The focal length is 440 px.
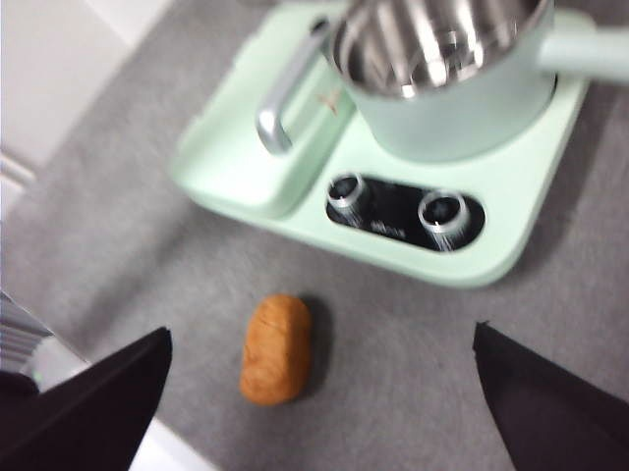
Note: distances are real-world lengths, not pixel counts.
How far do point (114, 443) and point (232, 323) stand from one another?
1.144ft

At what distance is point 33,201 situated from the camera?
0.755 metres

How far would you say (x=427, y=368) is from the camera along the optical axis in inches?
13.16

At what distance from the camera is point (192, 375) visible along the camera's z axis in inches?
17.00

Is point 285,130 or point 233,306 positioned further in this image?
point 233,306

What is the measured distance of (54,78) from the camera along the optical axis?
1389 mm

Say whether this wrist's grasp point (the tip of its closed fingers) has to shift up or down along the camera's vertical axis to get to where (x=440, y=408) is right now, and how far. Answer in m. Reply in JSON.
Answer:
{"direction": "down", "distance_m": 0.095}

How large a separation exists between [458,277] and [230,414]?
235 millimetres

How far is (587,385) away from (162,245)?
51.8 centimetres

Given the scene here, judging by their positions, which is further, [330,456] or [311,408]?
[311,408]

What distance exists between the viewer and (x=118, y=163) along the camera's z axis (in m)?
0.683

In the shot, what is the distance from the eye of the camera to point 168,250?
1.752 ft

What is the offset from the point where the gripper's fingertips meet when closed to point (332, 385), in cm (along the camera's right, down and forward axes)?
(0.7, 9.4, 24.0)

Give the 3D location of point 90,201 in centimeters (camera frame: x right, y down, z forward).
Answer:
(-34.7, -4.9, 66.8)

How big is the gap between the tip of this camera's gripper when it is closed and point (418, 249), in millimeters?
213

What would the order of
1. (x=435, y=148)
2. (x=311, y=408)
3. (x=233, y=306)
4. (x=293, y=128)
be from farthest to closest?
(x=233, y=306) > (x=293, y=128) > (x=311, y=408) > (x=435, y=148)

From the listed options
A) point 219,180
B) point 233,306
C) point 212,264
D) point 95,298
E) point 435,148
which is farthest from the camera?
point 95,298

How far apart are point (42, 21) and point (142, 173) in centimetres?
104.4

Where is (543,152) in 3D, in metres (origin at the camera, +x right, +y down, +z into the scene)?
(0.156, -0.058, 0.314)

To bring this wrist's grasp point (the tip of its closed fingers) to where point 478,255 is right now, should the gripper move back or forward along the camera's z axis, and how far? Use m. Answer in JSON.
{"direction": "forward", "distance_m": 0.178}

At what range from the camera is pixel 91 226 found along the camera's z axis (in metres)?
0.634

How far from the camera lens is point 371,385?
0.347 meters

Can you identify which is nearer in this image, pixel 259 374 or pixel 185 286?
pixel 259 374

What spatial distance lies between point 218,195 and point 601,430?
1.245ft

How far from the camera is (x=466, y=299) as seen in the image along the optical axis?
0.345 metres

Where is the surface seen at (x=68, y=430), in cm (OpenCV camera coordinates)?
(-4.6, 3.6, 8.1)

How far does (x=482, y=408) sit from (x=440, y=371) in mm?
37
